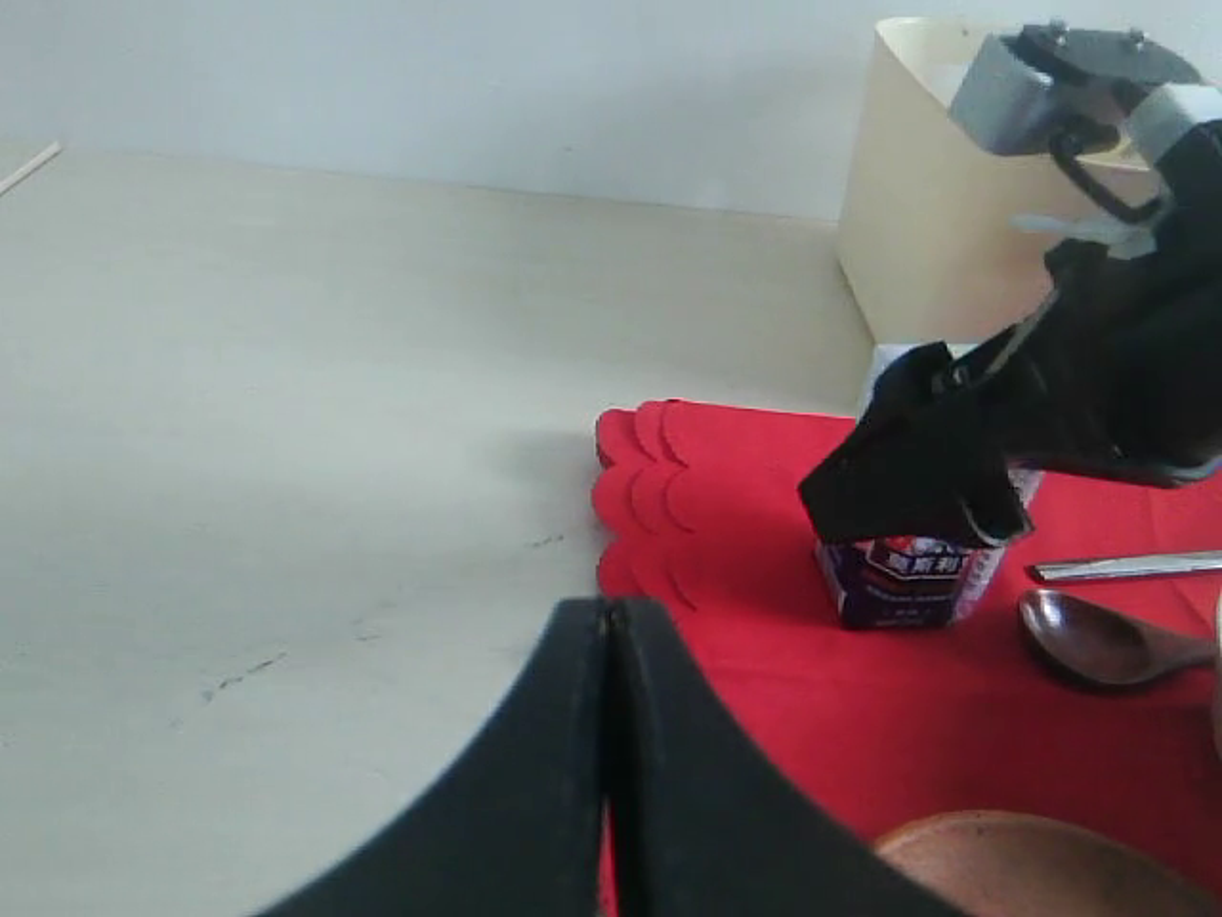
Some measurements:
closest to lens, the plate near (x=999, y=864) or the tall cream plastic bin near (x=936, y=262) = plate
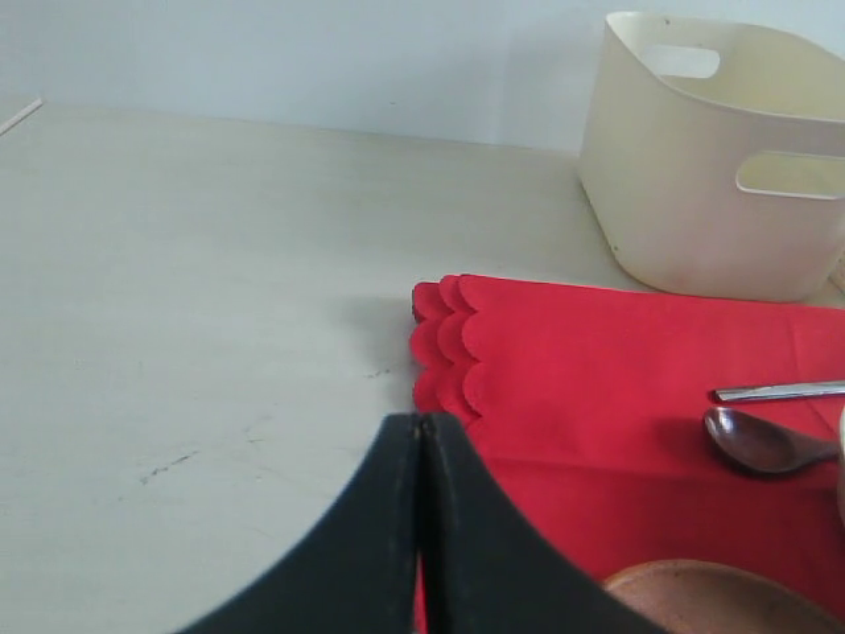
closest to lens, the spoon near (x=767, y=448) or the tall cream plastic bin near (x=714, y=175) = spoon
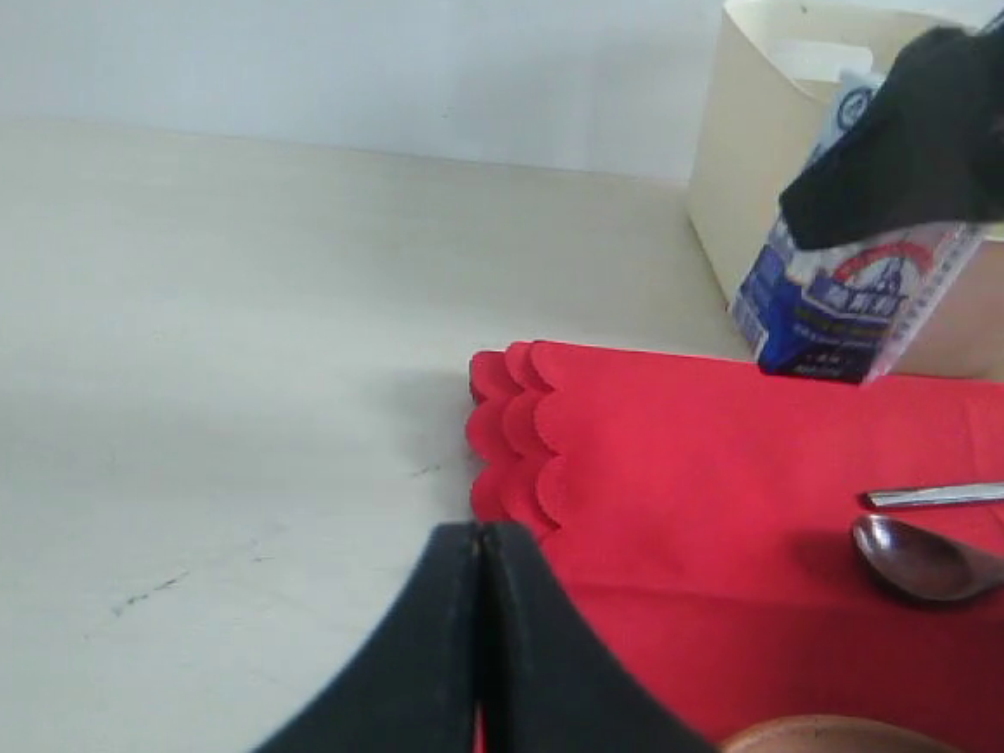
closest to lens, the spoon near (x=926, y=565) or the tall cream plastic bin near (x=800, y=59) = spoon
